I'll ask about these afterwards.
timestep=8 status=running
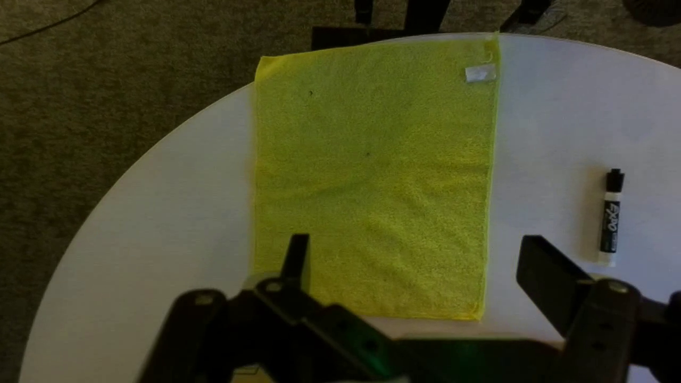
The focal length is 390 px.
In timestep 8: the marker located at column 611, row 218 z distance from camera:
49 centimetres
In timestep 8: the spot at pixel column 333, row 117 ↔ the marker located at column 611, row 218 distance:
38 centimetres
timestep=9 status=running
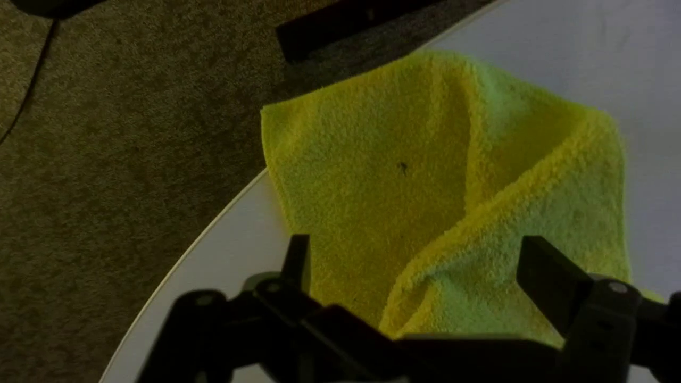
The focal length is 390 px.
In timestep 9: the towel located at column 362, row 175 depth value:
23 centimetres
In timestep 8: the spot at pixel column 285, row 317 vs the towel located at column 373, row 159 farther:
the towel located at column 373, row 159
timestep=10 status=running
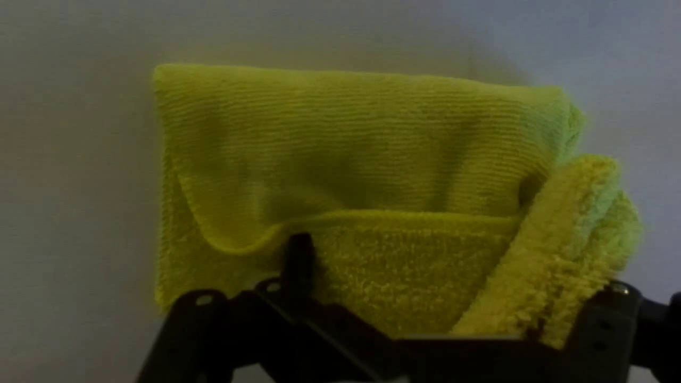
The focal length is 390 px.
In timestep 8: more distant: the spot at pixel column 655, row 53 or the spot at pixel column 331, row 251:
the spot at pixel column 655, row 53
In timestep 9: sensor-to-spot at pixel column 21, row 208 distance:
122 centimetres
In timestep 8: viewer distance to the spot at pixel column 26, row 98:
147 centimetres
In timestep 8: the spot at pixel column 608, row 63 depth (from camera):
47 centimetres
